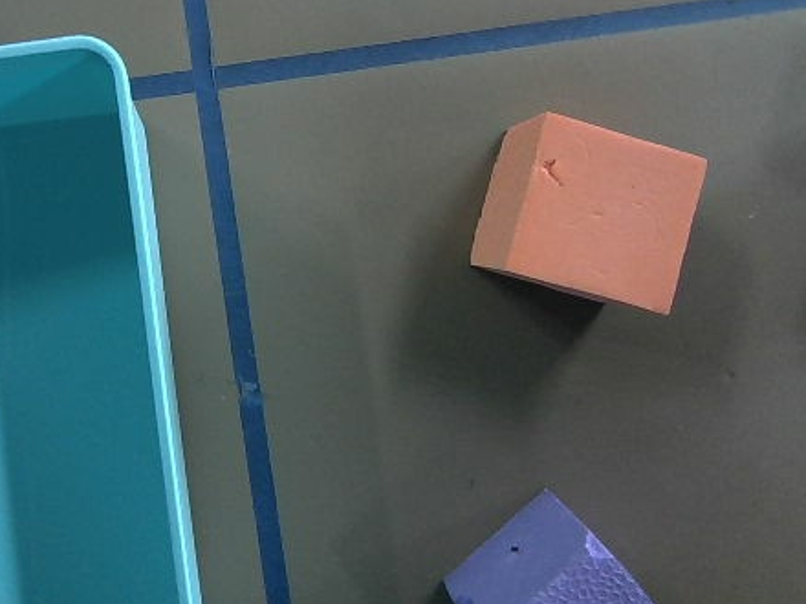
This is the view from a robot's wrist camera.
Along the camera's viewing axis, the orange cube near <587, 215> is 31.4cm out.
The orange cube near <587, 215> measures 7.8cm across.
